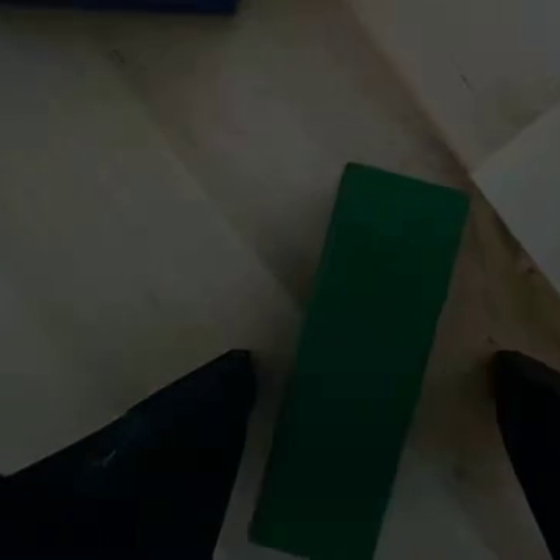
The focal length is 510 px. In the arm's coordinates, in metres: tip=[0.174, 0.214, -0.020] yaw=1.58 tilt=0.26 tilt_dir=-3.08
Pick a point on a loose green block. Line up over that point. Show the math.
Loose green block: pixel (360, 358)
Spot straight below the gripper: (374, 367)
Error right in the image ≈ -0.005 m
Error up in the image ≈ 0.007 m
Image right, in the arm's axes = (cos(yaw), sin(yaw)) = (cos(1.58), sin(1.58)) = (-0.009, 1.000)
Image up, in the arm's axes = (-sin(yaw), cos(yaw)) = (-1.000, -0.009)
Move = error right · image right + error up · image up = -0.005 · (-0.009, 1.000) + 0.007 · (-1.000, -0.009) = (-0.007, -0.005) m
Goal = tip + move = (0.174, 0.214) + (-0.007, -0.005) = (0.167, 0.209) m
Distance to move = √((-0.007)² + (-0.005)²) = 0.009 m
Lined up already (within 0.02 m)? 0.009 < 0.02, so yes
